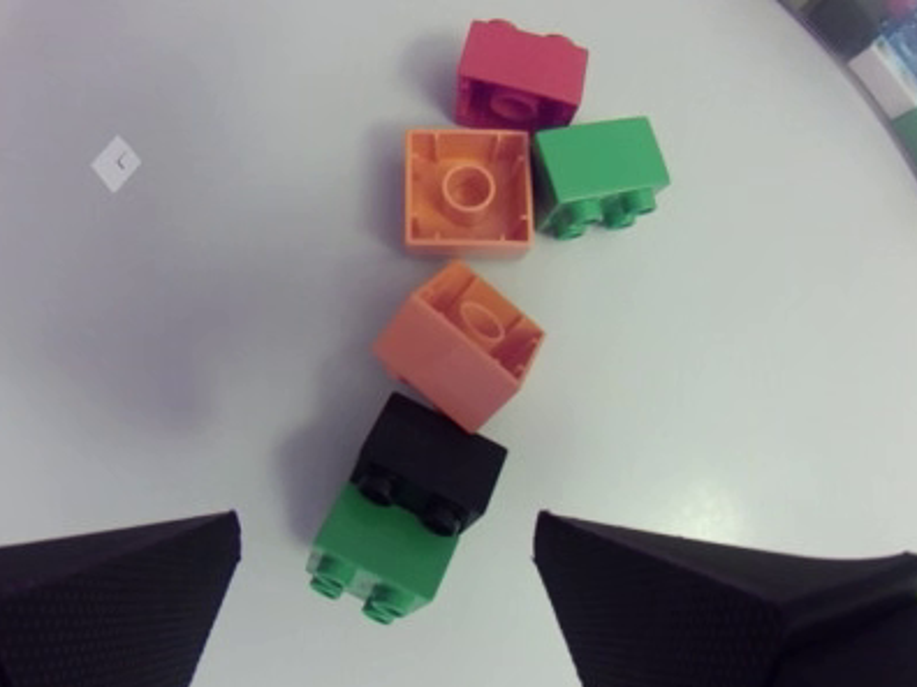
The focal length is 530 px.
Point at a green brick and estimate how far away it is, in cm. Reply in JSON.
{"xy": [380, 558], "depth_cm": 11.9}
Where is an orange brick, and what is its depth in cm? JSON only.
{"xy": [457, 343], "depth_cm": 11.4}
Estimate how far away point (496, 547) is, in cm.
15.0
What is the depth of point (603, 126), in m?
0.110
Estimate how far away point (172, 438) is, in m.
0.157
